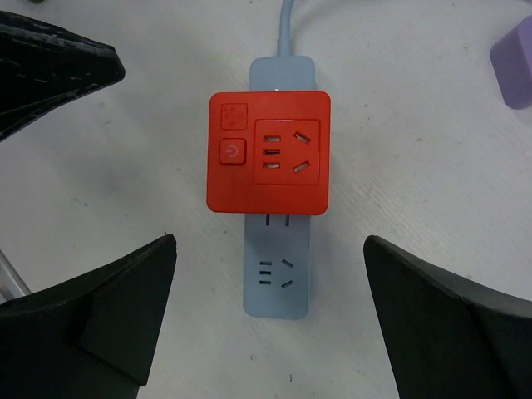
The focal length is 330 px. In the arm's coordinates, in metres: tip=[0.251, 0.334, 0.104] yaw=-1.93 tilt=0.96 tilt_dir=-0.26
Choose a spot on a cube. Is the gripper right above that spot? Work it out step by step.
Cube: at (268, 152)
Where the gripper would land: (284, 240)
Offset right in the image ≈ -0.001 m
Offset up in the image ≈ 0.043 m
Image right, in the arm's axes = (cos(yaw), sin(yaw)) = (cos(-1.93), sin(-1.93)) = (-0.352, -0.936)
Image up, in the arm's axes = (-sin(yaw), cos(yaw)) = (0.936, -0.352)
Move = offset right * image right + offset up * image up = -0.001 * (-0.352, -0.936) + 0.043 * (0.936, -0.352) = (0.041, -0.014) m
Target = tip + move = (0.251, 0.334) + (0.041, -0.014) = (0.292, 0.320) m
Length of the move = sqrt(0.041^2 + (-0.014)^2) = 0.043 m
Lined up (within 0.02 m)? 0.043 >= 0.02, so no
